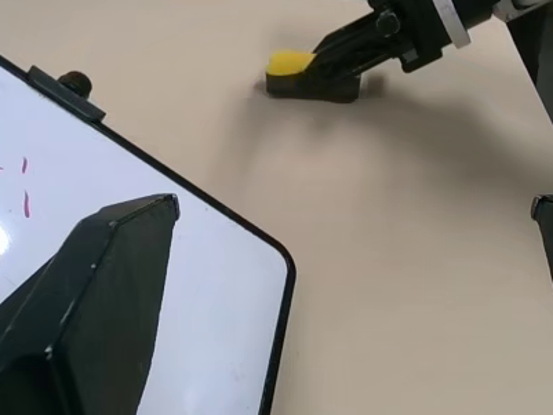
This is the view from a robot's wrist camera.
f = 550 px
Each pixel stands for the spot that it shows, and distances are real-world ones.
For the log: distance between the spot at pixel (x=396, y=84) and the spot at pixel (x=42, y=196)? 0.296 m
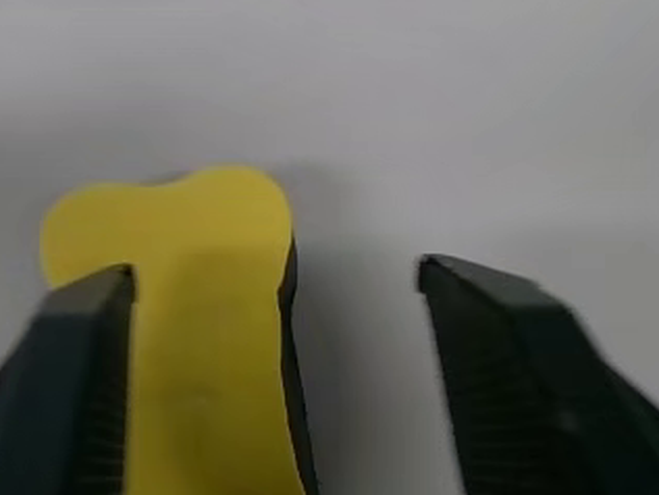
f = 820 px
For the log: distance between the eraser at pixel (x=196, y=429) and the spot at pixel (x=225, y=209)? 0.032 m
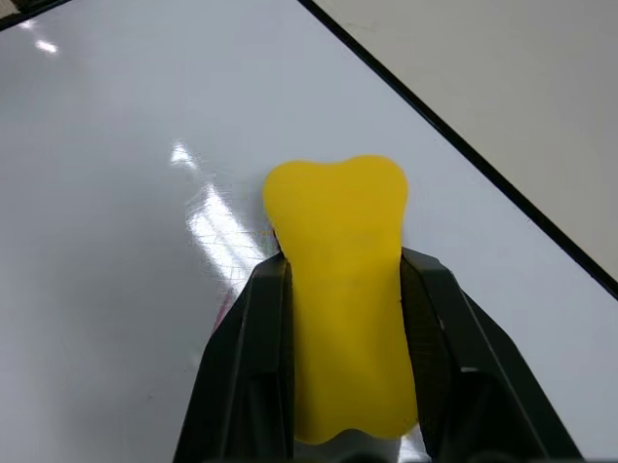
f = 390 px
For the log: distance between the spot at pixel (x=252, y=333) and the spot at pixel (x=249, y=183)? 0.062 m
